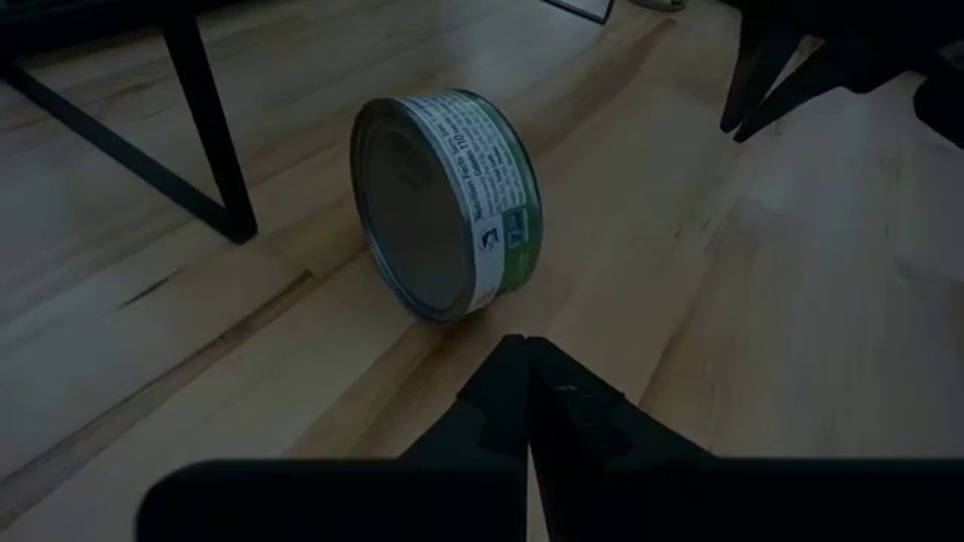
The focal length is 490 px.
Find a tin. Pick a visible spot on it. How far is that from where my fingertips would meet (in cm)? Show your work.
Where the fingertips would meet: at (530, 360), depth ~ 11.0 cm
Tin: at (443, 175), depth ~ 15.1 cm
Ahead = object depth - fingertip depth = 15.1 - 11.0 = 4.1 cm
Right of the fingertips ~ -2.3 cm
Down from the fingertips ~ -5.0 cm
Straight-line distance = sqrt(ahead**2 + right**2 + down**2) = sqrt(4.1**2 + (-2.3)**2 + (-5.0)**2) = 6.9 cm
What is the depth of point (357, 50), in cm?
35.1
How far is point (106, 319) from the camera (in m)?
0.183
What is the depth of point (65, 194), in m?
0.220
